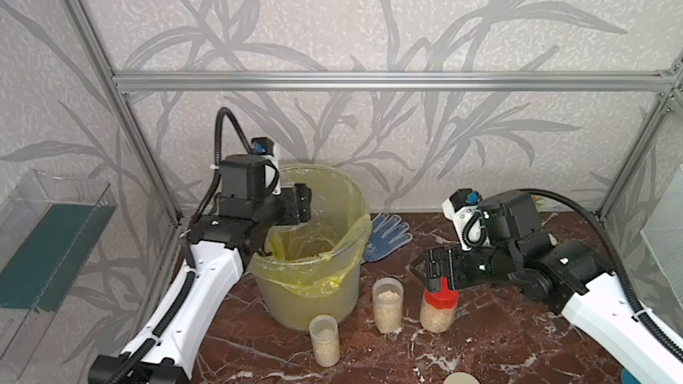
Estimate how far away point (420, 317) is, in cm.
99.6
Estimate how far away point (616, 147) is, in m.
1.12
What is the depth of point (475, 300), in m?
1.06
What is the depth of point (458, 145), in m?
1.12
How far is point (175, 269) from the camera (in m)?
1.12
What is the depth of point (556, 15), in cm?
87.8
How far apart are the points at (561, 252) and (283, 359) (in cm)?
63.4
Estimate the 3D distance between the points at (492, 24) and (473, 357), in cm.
68.0
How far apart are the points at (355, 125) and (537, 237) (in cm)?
62.4
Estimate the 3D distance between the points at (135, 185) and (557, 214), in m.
1.09
